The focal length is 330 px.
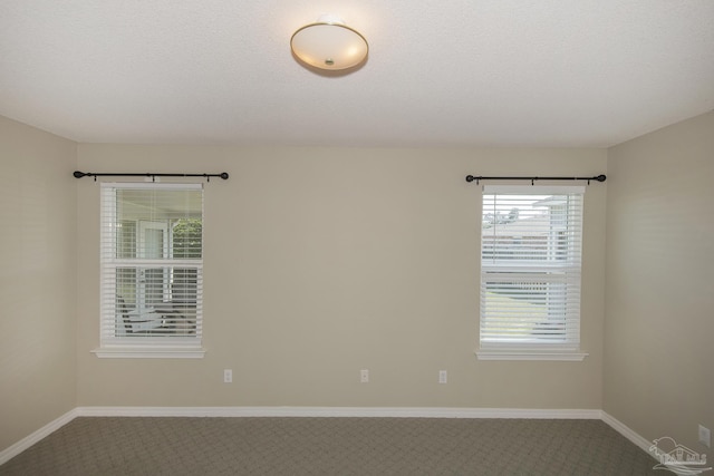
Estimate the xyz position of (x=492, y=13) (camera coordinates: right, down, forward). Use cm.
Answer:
(54, -89, 131)

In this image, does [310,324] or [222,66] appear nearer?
[222,66]

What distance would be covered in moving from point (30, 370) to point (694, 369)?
5003 mm

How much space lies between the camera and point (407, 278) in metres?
3.19

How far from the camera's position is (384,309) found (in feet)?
10.5

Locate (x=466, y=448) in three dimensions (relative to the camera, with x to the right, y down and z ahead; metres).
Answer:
(0.89, 1.71, 2.70)

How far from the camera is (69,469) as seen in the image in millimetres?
2406

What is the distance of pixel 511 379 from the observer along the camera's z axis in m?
3.19

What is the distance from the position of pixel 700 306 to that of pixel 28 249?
5.02 meters

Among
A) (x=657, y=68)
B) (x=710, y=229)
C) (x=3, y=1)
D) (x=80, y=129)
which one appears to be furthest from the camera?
(x=80, y=129)

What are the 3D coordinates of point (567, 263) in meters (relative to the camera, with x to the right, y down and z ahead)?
(2.01, 0.25, 3.18)

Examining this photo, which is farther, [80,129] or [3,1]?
[80,129]

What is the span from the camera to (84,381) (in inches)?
123

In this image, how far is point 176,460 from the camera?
8.29 ft

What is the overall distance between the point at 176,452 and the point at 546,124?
12.6 ft

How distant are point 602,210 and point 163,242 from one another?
4.18m

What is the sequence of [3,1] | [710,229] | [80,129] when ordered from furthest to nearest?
[80,129] → [710,229] → [3,1]

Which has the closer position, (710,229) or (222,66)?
(222,66)

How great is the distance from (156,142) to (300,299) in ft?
6.50

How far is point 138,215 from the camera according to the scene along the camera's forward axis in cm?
318

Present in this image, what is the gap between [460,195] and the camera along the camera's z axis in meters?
3.18

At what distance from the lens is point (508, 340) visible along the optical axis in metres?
3.19

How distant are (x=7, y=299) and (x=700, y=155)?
511 cm
